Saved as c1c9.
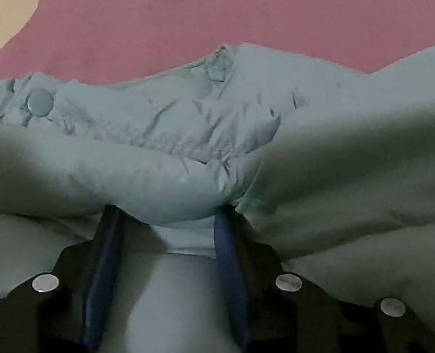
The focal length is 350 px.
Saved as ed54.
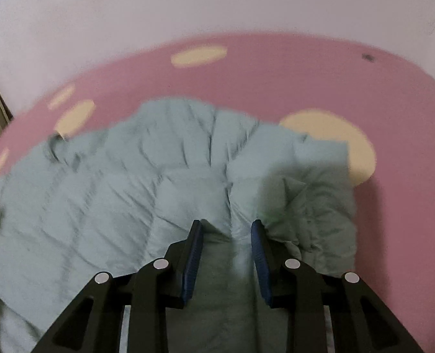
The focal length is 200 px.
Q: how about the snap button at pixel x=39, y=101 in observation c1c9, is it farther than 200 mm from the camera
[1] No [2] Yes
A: 1
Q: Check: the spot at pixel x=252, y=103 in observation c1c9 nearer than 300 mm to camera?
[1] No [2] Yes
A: 2
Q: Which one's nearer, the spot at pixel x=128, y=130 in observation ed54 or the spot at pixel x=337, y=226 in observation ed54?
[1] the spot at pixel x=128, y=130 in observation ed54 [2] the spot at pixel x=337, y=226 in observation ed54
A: 2
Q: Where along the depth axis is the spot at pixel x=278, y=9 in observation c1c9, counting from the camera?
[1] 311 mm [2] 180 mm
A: 2
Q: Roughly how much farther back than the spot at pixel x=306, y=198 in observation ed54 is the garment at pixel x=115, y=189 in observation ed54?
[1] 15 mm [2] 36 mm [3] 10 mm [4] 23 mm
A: 2
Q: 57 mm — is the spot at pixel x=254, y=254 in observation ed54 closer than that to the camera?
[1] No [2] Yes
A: 1
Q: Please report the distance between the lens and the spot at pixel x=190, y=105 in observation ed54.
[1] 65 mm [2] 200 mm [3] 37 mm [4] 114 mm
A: 2
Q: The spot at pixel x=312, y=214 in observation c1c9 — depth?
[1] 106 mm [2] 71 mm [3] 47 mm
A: 1
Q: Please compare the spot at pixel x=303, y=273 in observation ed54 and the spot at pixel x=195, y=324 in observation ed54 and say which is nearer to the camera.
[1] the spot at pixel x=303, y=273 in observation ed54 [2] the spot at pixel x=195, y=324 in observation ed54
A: 1
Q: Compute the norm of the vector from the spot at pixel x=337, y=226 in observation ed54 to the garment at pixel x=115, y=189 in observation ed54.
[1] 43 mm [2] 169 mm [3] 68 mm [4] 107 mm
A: 2
